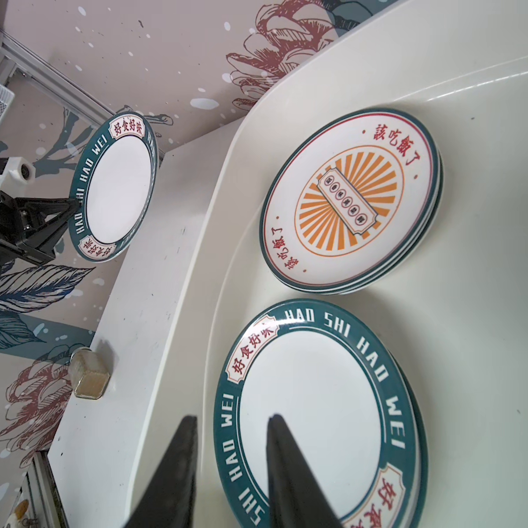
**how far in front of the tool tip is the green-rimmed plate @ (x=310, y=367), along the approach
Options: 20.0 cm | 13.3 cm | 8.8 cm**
13.3 cm

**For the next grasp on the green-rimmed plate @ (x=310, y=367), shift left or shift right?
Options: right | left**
right

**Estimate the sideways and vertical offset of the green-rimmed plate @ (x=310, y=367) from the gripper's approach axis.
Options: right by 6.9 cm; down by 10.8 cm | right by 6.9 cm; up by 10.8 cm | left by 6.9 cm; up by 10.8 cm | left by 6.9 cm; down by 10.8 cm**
right by 6.9 cm; down by 10.8 cm

